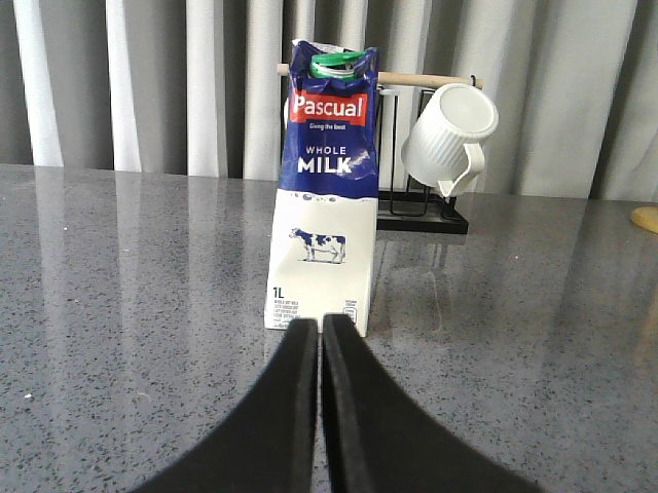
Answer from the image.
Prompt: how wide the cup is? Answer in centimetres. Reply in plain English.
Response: The width across the cup works out to 8 cm.

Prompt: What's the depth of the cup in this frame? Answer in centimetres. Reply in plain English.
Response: The cup lies at roughly 54 cm from the camera.

